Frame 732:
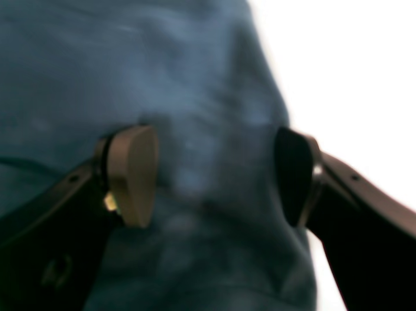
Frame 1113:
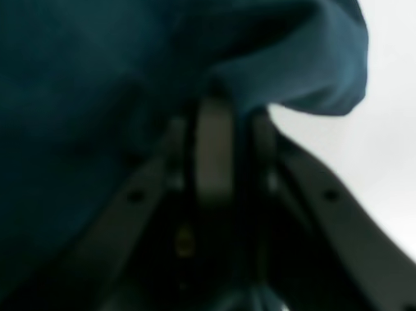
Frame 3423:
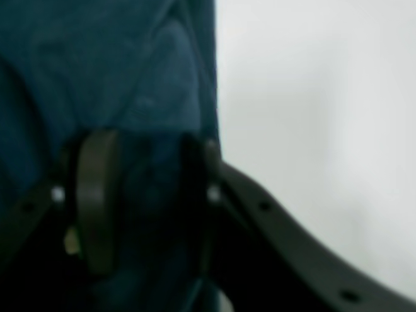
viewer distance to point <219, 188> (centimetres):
8.9
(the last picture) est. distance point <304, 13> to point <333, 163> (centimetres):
7.4
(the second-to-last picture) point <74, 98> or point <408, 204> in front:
point <74, 98>
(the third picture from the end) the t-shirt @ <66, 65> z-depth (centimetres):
11.6
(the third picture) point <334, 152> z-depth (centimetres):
17.1
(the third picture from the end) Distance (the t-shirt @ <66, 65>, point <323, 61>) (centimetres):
13.3
